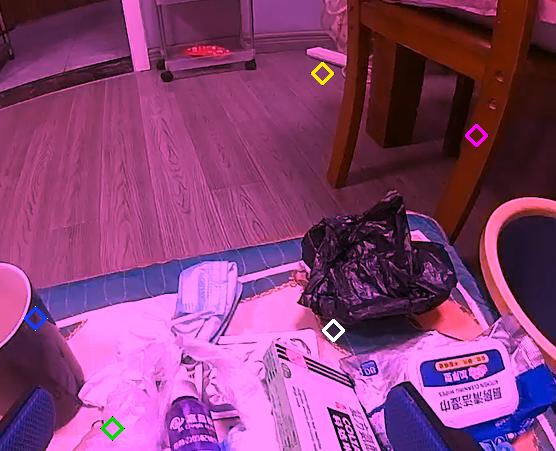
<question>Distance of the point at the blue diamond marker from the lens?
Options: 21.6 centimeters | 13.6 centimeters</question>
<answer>21.6 centimeters</answer>
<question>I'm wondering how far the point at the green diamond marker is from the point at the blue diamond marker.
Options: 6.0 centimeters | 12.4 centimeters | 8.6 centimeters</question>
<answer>8.6 centimeters</answer>
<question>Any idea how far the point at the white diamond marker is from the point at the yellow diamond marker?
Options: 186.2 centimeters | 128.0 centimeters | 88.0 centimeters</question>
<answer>128.0 centimeters</answer>
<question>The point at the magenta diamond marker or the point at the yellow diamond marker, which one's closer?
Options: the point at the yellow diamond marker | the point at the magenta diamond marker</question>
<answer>the point at the magenta diamond marker</answer>
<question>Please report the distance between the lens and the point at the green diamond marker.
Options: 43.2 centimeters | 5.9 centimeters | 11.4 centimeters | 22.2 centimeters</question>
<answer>22.2 centimeters</answer>
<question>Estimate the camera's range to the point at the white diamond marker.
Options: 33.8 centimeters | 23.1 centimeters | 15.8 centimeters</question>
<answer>33.8 centimeters</answer>
